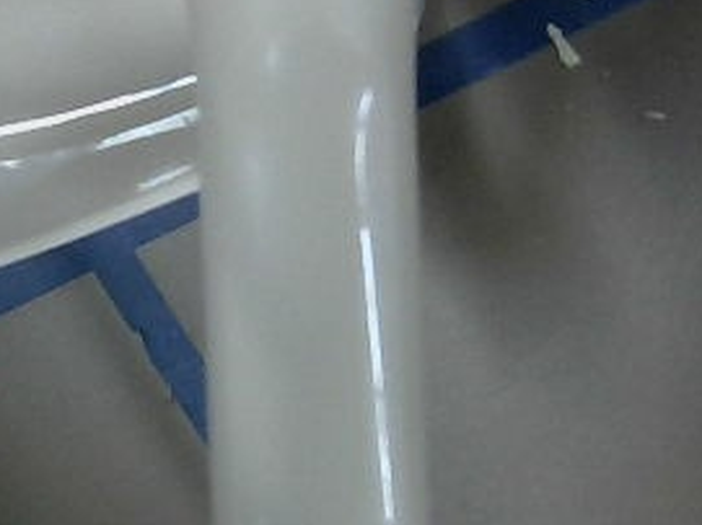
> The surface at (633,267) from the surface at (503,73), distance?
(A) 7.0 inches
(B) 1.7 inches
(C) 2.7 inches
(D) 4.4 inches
B
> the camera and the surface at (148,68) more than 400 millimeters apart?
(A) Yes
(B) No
B
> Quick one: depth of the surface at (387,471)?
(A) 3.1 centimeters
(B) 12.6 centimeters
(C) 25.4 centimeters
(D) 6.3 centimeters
B
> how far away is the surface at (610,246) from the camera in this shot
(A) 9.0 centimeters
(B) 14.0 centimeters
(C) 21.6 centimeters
C
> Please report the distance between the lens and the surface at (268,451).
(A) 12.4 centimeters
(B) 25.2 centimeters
A
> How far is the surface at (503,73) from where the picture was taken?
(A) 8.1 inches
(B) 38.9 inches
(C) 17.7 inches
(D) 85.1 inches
A
